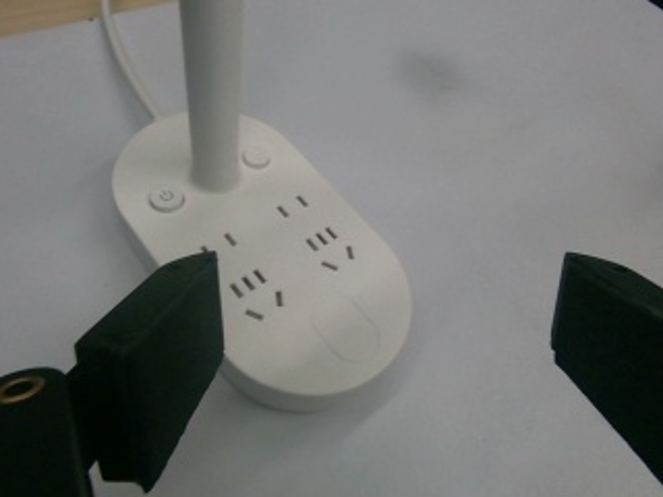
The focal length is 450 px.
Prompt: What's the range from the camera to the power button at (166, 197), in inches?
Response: The depth is 8.7 inches.

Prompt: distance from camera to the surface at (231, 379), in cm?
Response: 20.1 centimeters.

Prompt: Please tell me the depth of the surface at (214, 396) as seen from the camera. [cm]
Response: About 20.9 centimeters.

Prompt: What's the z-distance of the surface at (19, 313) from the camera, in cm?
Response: The camera is 21.3 centimeters from the surface at (19, 313).

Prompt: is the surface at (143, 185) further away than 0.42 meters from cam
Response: No.

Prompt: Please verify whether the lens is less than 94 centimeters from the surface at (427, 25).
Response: Yes.

